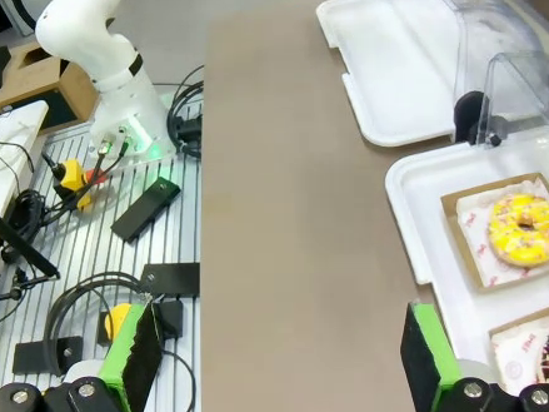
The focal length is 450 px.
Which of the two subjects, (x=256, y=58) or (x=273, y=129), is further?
(x=256, y=58)

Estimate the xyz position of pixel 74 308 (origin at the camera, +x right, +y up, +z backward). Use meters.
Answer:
(-0.362, -0.191, -0.757)

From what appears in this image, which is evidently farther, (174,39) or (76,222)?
(174,39)

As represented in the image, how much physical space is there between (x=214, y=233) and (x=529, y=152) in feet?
1.465

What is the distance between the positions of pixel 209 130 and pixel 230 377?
0.420 metres

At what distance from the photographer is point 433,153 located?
567 mm

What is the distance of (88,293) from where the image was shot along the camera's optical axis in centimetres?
76.7

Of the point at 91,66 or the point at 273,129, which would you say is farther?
the point at 91,66

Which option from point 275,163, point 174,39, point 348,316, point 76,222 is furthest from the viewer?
point 174,39

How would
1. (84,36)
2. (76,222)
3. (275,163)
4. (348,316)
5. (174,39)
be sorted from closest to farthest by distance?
(348,316)
(275,163)
(84,36)
(76,222)
(174,39)

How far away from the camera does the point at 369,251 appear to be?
53.4 cm

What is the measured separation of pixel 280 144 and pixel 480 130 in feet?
0.971

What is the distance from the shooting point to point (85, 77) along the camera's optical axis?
257.9cm

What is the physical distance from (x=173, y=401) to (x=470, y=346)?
16.80 inches

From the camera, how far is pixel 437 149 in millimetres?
596

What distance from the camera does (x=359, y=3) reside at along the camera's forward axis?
34.18 inches

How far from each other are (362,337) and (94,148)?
0.795 meters

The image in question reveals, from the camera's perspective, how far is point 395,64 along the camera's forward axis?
731 mm

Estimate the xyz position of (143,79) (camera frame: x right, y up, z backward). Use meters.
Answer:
(-0.277, 0.266, -0.906)

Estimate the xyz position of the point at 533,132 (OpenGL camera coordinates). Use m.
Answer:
(0.364, 0.099, -0.558)

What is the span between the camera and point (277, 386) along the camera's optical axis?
1.504 ft

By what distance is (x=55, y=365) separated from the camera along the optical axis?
0.666 meters

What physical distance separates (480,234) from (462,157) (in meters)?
0.111
